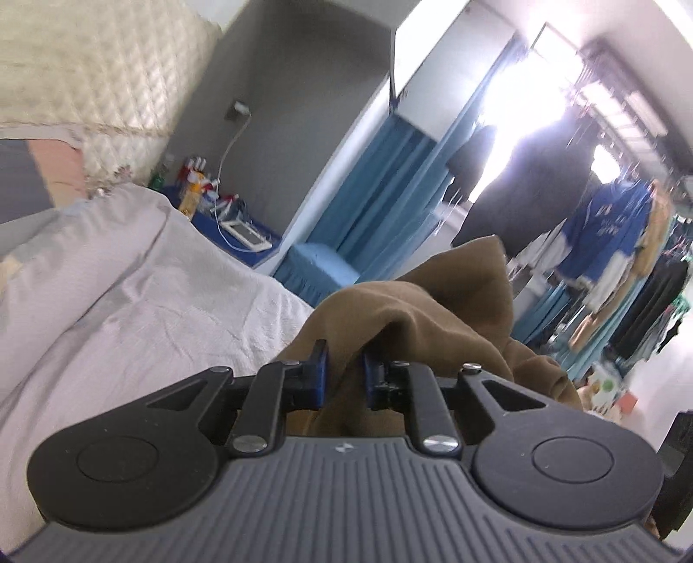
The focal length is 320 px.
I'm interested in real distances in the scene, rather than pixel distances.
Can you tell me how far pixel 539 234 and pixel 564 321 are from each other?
1.929ft

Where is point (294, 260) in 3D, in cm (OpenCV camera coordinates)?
(-25.0, -6.1, 158.9)

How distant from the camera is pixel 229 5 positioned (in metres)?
0.713

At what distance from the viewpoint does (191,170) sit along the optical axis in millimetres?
1098

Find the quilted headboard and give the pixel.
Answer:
(87, 65)

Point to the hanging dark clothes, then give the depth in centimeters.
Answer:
(520, 204), 115.4 centimeters

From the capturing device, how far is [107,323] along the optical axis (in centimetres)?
36.9

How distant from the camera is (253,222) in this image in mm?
1331

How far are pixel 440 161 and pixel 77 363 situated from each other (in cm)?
208.4

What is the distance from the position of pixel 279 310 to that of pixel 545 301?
2219 millimetres

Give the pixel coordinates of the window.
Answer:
(516, 108)

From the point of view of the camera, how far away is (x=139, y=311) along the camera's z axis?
44.2 centimetres

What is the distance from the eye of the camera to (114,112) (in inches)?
22.51

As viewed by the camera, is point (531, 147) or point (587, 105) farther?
point (587, 105)

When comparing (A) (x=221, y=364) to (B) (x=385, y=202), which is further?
(B) (x=385, y=202)

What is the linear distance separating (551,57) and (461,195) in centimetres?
109.2

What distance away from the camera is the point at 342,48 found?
1092 mm

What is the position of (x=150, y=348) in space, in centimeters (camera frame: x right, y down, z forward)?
(-28.9, 11.1, 40.9)

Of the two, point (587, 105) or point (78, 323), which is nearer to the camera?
point (78, 323)

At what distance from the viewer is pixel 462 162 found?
1.663 m
